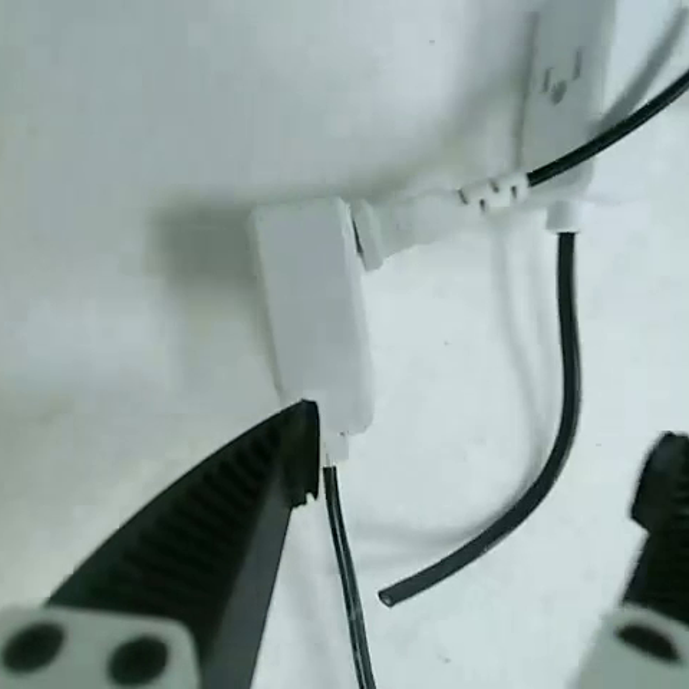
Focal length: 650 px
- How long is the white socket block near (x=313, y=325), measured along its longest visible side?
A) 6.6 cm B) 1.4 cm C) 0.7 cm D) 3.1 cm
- A
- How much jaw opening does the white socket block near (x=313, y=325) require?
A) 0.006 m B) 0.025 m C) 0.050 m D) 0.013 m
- B
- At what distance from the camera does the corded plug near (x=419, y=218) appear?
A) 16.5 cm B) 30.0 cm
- A
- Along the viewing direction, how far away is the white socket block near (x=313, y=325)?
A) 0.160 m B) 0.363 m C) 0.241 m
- A
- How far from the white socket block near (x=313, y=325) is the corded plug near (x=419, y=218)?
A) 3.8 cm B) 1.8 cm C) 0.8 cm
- A
